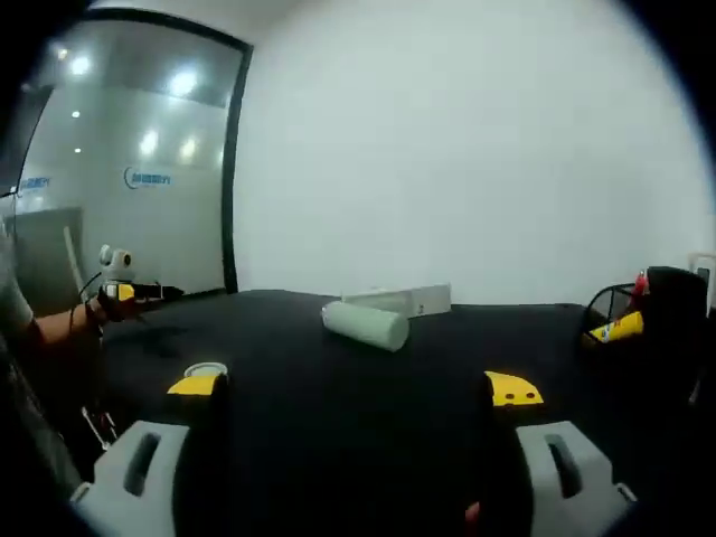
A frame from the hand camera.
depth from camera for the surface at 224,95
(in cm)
Roughly 89.8 cm
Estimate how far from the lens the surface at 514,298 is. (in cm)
Roughly 50.6 cm
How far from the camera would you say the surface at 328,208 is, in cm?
Roughly 76.1 cm
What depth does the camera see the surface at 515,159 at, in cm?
Roughly 46.2 cm
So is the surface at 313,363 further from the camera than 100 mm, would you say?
Yes
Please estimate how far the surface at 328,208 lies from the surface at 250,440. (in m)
Roughly 0.701 m
